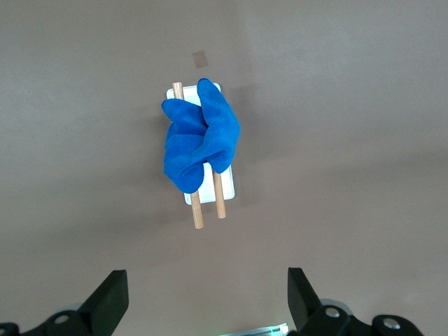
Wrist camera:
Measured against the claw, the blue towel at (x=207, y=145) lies left.
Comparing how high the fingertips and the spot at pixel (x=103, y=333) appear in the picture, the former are higher.
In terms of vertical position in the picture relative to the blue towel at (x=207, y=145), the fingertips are further down.
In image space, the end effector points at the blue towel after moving up.
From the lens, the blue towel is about 369 millimetres away.
